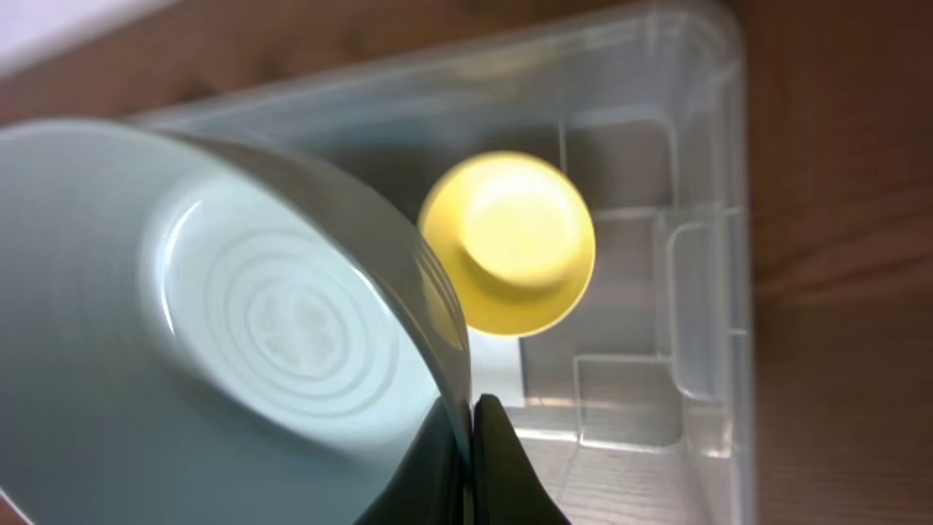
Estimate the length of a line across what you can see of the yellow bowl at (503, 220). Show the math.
True span ≈ 11.9 cm
Edge pixels: (472, 157), (556, 322)
Span in the image = √((556 - 472)² + (322 - 157)²) = 185 px
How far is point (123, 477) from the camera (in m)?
0.129
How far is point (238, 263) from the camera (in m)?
0.126
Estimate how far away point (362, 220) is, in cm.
10.5
